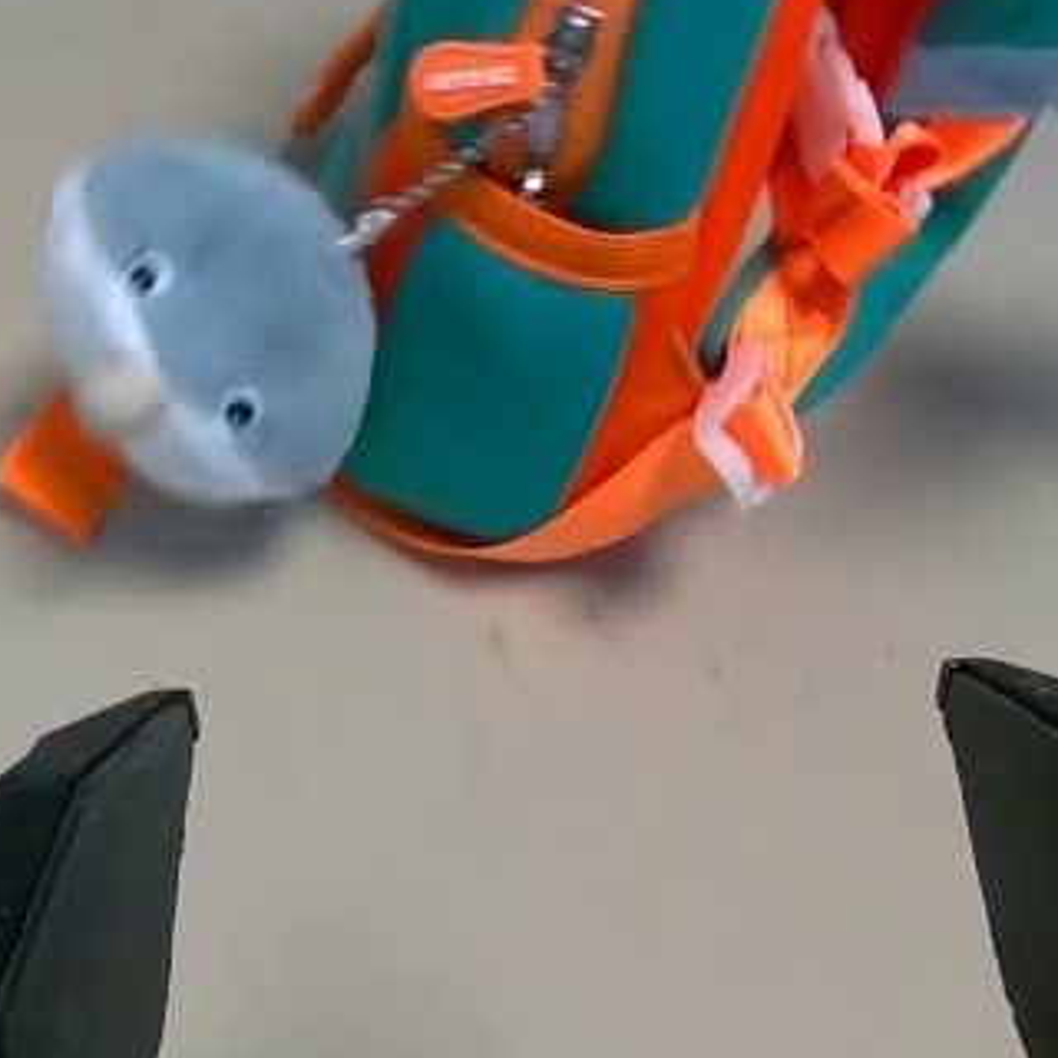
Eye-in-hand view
Question: From this photo, how wide is the grey plush penguin charm near (196, 319)?
A: 1.6 inches
B: 4.7 inches
C: 2.8 inches
Answer: C

Question: Estimate the distance from the camera to the grey plush penguin charm near (196, 319).
A: 22.9 inches
B: 15.6 inches
C: 10.6 inches
Answer: C

